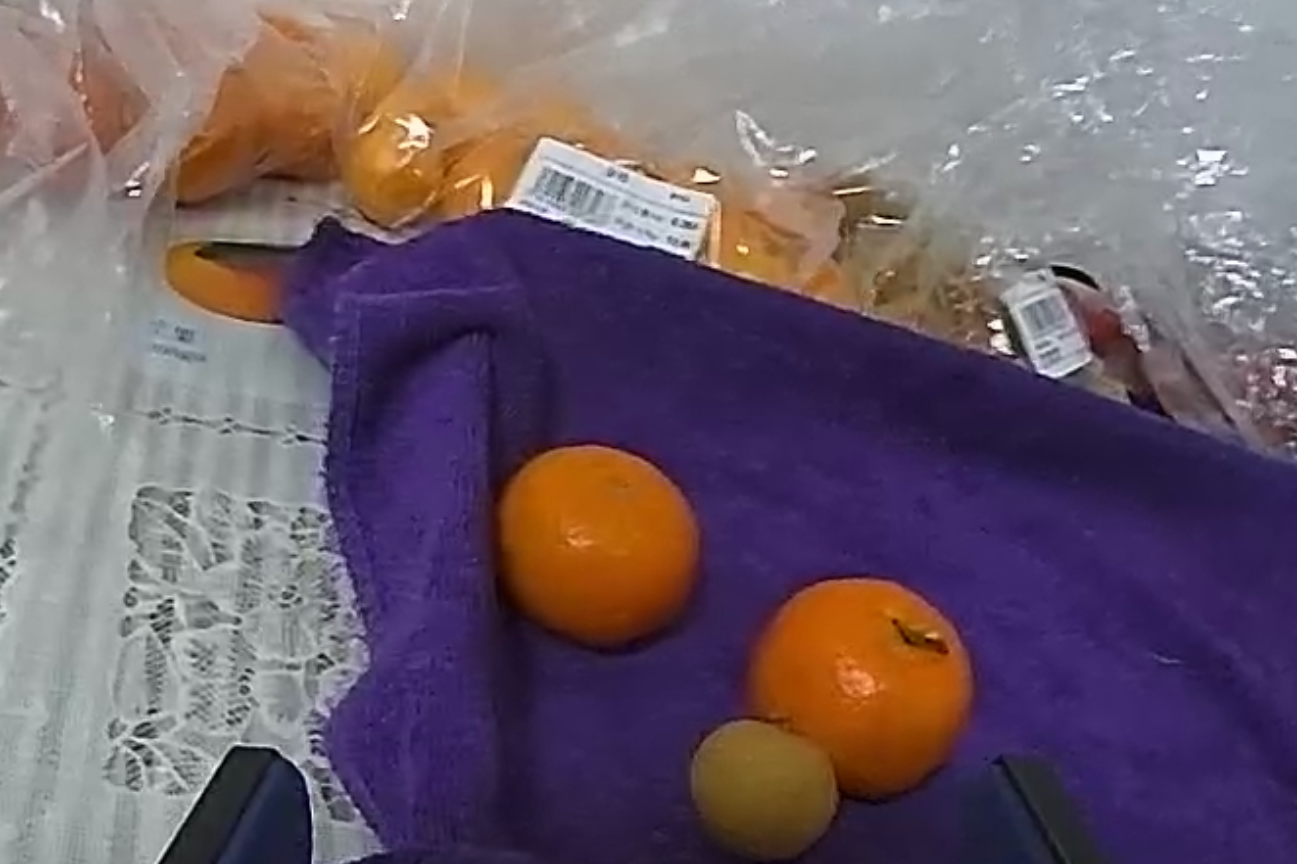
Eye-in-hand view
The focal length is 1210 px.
true width of the yellowish fruit at (761, 782) (centimetres) = 2.7
closer one (the purple towel at (1198, 624), the orange at (859, 669)) = orange
depth of the yellowish fruit at (761, 782) (centimetres) = 19.7
the orange at (859, 669) physical width (centimetres) = 4.2
